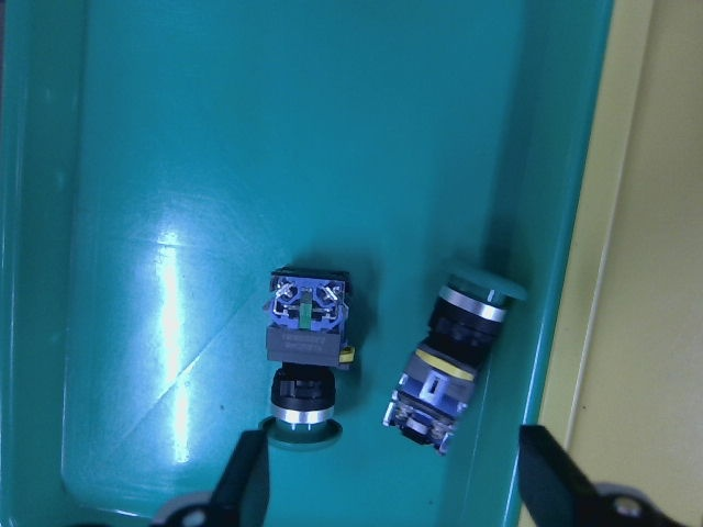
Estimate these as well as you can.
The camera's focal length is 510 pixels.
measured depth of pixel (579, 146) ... 205 mm
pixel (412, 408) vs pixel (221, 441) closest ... Pixel (412, 408)
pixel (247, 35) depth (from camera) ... 233 mm
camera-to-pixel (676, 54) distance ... 222 mm
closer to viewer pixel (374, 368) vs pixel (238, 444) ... Pixel (238, 444)
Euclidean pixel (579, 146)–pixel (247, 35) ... 153 mm
